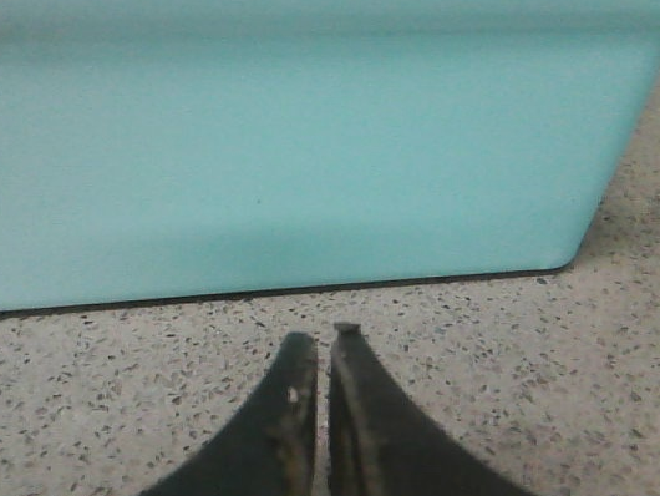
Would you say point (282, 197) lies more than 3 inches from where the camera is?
yes
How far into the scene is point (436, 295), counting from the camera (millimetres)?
I'd estimate 210 millimetres.
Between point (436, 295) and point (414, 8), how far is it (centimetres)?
It's about 9.8 centimetres.
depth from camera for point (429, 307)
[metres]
About 0.205 metres.
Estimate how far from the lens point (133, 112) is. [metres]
Around 0.151 metres.
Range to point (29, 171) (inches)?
Close to 6.1 inches.
